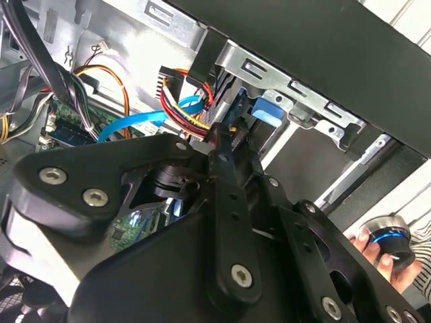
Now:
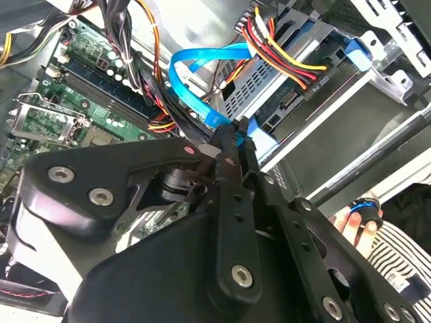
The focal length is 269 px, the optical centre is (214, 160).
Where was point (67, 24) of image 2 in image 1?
[51, 98]
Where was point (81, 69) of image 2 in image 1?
[66, 135]
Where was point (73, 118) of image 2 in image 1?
hidden
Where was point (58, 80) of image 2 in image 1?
[51, 145]
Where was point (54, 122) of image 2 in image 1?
hidden
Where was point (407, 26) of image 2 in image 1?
[300, 83]
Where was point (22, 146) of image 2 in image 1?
hidden
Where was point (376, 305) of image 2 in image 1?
on the gripper
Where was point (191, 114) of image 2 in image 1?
hidden
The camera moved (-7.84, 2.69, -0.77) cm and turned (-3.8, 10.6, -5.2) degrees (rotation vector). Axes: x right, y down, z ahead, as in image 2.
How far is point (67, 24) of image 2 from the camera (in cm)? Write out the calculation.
In image 1: (51, 98)
Lens distortion: small
Corrected for the turn = (51, 98) rotated by (3.8, -10.6, 5.2) degrees = (-23, 49)
Shift in x = -23 − 67 = -90 px
Pixels from centre = -23 − 214 = -237 px
Depth = (focal length × move right − pixels from centre × move ahead) ÷ shift = (269 × (-7.84) − (-237) × (-0.77)) ÷ (-90) = (-2108.96 − 182.49) ÷ (-90) = -2291.45 ÷ (-90) = 25.5 cm
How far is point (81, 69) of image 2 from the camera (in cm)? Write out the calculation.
In image 1: (66, 135)
Lens distortion: small
Corrected for the turn = (66, 135) rotated by (3.8, -10.6, 5.2) degrees = (-5, 94)
Shift in x = -5 − 81 = -86 px
Pixels from centre = -5 − 214 = -219 px
Depth = (focal length × move right − pixels from centre × move ahead) ÷ shift = (269 × (-7.84) − (-219) × (-0.77)) ÷ (-86) = (-2108.96 − 168.63) ÷ (-86) = -2277.59 ÷ (-86) = 26.5 cm
